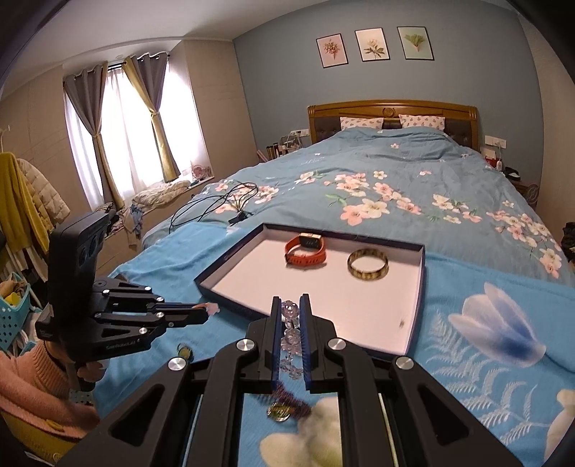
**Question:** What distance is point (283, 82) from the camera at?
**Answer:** The camera is 211.7 cm from point (283, 82).

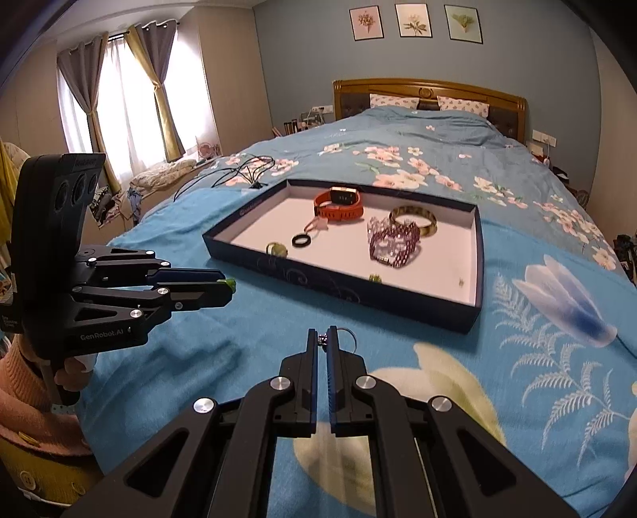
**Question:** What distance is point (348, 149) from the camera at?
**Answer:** The camera is 74.4 cm from point (348, 149).

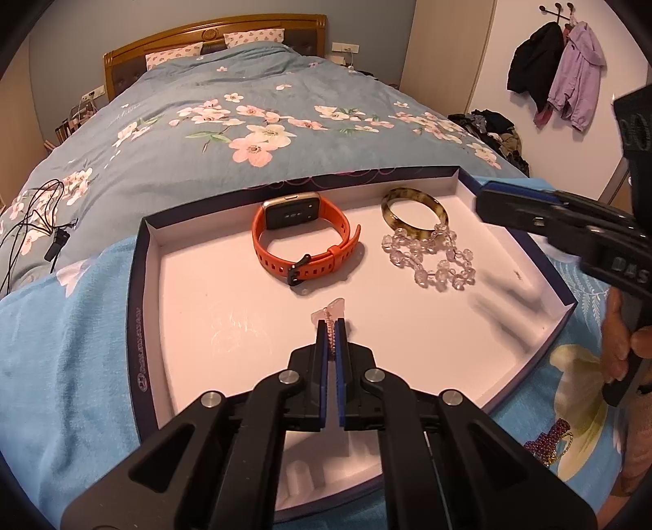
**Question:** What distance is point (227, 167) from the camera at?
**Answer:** The camera is 32.9 cm from point (227, 167).

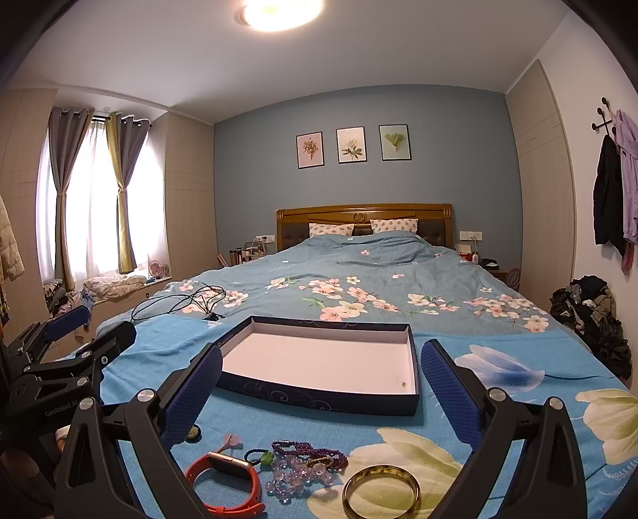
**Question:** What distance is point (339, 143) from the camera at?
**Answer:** The camera is 229.2 cm from point (339, 143).

